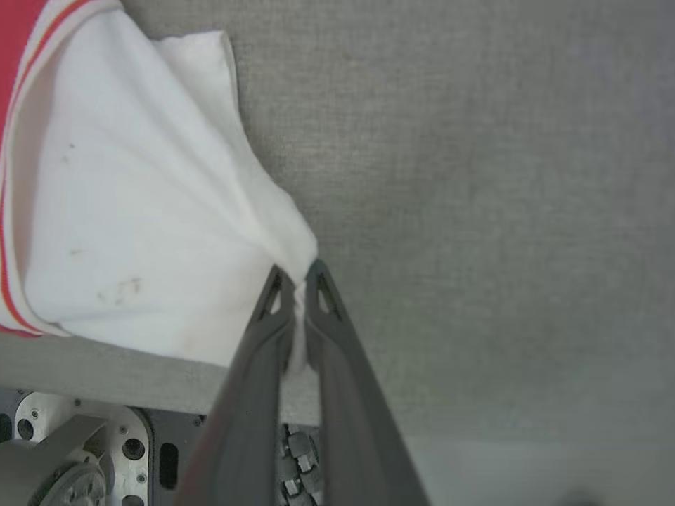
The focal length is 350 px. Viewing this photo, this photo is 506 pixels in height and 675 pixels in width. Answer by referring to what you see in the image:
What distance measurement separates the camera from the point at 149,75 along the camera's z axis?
107 millimetres

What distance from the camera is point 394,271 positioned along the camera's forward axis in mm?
142

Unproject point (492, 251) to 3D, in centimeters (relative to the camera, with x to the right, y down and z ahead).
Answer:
(6.0, -0.1, 14.1)

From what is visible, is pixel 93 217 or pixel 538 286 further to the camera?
pixel 538 286

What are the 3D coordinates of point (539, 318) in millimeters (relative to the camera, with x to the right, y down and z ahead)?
(81, 26, 148)

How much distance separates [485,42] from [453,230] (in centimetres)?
7.1

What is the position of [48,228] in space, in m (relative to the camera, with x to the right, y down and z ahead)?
(-0.108, -0.009, 0.114)

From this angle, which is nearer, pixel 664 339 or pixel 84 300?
pixel 84 300

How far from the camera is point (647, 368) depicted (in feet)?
0.498

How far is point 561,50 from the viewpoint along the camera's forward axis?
0.447ft

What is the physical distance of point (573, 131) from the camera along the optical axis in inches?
5.52

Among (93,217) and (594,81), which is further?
(594,81)

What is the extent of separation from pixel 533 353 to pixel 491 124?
0.093 meters

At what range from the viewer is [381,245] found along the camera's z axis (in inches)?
5.51

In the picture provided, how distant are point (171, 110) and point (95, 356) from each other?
0.376ft

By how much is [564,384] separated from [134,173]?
0.189 metres

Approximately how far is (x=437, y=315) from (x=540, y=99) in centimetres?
9.2

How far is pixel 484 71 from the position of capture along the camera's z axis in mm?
134

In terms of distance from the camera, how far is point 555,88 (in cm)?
13.8

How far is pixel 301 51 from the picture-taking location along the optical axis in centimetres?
12.9
